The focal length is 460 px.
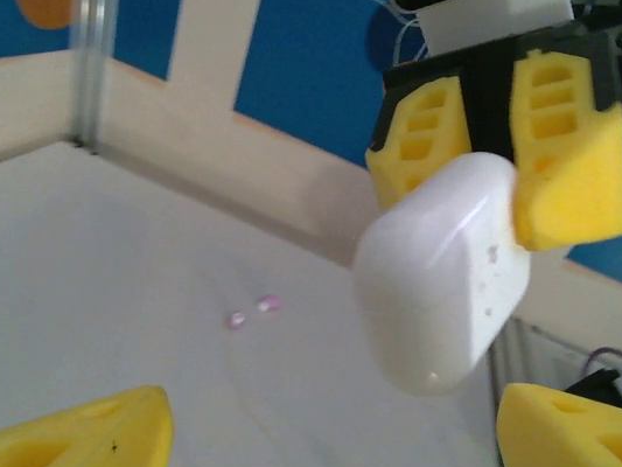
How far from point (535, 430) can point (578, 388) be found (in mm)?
397

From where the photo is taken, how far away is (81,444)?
0.069 metres

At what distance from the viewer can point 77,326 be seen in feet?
1.474

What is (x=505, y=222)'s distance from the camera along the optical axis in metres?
0.101

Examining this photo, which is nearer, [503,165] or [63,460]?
[63,460]

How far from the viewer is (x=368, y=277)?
0.292 feet

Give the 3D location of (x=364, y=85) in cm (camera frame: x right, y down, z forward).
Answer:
(7.5, -20.4, 63.4)

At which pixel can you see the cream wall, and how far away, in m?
(245, 158), 0.735 m

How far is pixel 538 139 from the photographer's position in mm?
113

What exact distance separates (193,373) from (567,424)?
0.418 metres

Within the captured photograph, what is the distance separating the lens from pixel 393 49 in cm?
60.5

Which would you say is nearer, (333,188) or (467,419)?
(467,419)

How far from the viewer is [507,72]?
0.510ft

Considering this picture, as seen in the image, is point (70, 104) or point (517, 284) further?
point (70, 104)

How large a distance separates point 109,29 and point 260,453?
0.641 m

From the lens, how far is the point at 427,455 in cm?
44.8

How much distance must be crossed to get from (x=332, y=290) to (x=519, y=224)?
529 millimetres

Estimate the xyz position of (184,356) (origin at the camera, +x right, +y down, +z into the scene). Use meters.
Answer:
(-0.125, 0.122, 0.457)
